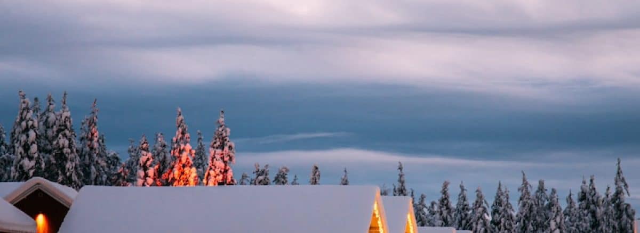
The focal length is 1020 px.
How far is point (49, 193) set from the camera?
47.3 meters

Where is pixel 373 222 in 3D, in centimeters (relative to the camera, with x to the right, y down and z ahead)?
(235, 468, 4506)

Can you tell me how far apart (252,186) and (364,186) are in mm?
5402

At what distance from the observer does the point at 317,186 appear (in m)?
44.6

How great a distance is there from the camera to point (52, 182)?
47.1 metres

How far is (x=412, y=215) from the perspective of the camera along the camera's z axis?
54.5 meters

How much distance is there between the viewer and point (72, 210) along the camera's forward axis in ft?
152

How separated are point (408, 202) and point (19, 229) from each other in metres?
20.5

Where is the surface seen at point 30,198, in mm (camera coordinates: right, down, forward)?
(-13344, 3776, 46969)

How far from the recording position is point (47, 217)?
47.0 metres

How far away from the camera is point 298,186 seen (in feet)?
147

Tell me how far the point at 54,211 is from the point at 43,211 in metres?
0.50

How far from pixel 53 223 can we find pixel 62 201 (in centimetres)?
110

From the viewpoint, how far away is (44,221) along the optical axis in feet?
154

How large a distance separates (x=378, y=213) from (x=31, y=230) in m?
15.1

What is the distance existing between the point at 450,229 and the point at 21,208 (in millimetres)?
31837

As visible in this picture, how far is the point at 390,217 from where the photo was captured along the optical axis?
52.2 m

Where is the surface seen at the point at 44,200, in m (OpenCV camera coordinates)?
(-12.75, 3.91, 47.12)
